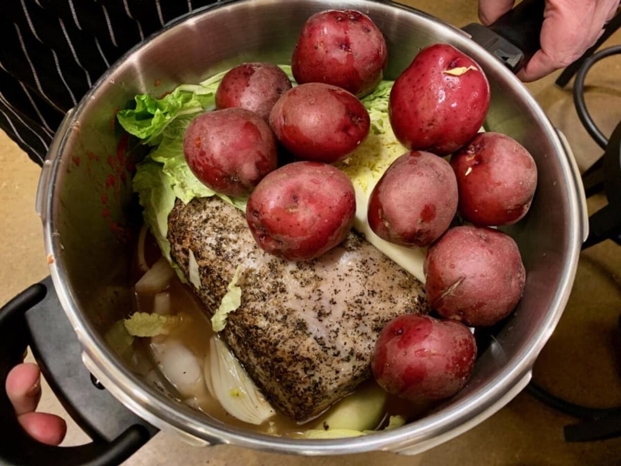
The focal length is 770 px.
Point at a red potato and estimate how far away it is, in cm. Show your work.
Position in the image: (438, 101)
Endpoints: (416, 149), (462, 53)
Apparent size = √((462 - 416)² + (149 - 53)²) = 106 px
Actual size ≈ 6.0 cm
Distance from the camera = focal length · actual size / apparent size = 770 · 6.0 / 106 = 43.6 cm
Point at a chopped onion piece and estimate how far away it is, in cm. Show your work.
Position in the image: (234, 386)
Endpoints: (209, 341), (260, 423)
Apparent size = √((260 - 209)² + (423 - 341)²) = 97 px
Actual size ≈ 6.2 cm
Distance from the camera = focal length · actual size / apparent size = 770 · 6.2 / 97 = 49.2 cm
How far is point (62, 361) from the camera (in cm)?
42.7
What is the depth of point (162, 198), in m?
0.50
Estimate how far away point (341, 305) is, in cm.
45.3
